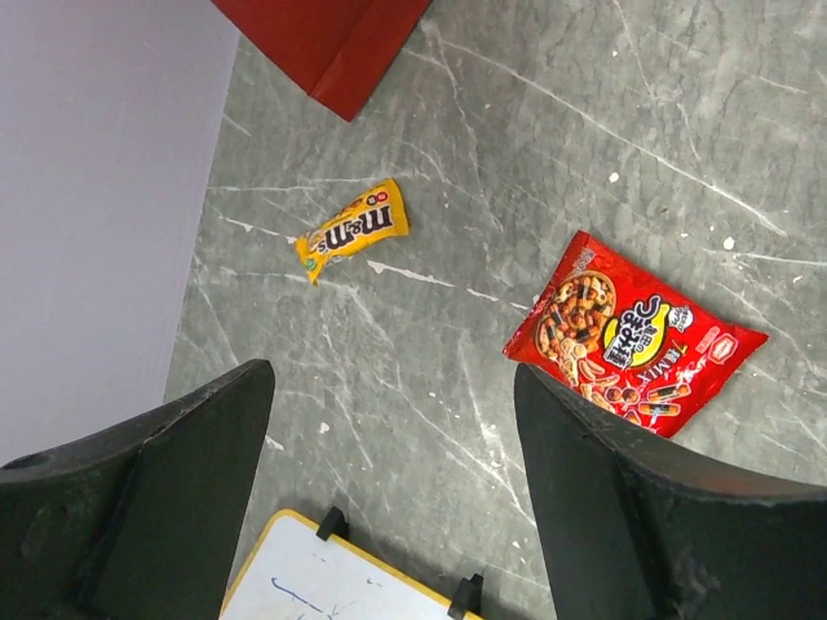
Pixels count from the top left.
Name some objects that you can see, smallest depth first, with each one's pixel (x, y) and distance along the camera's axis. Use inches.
red snack bag: [602, 326], 14.3 in
red box: [337, 52], 17.1 in
yellow candy packet: [376, 215], 18.8 in
white board panel: [291, 574], 18.9 in

